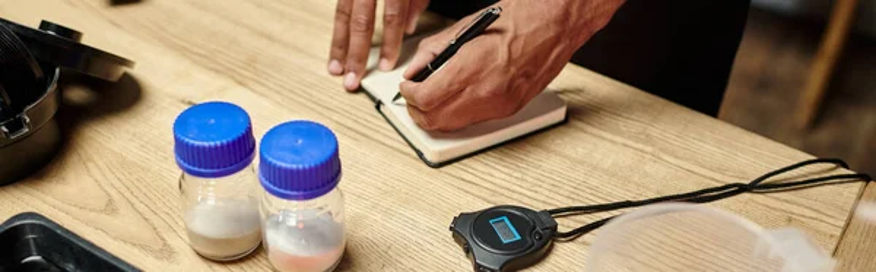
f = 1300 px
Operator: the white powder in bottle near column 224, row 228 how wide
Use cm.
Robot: 4.8
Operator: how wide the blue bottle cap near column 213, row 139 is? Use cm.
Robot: 4.9
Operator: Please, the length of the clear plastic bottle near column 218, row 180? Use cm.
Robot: 10.5
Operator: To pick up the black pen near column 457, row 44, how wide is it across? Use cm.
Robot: 0.8
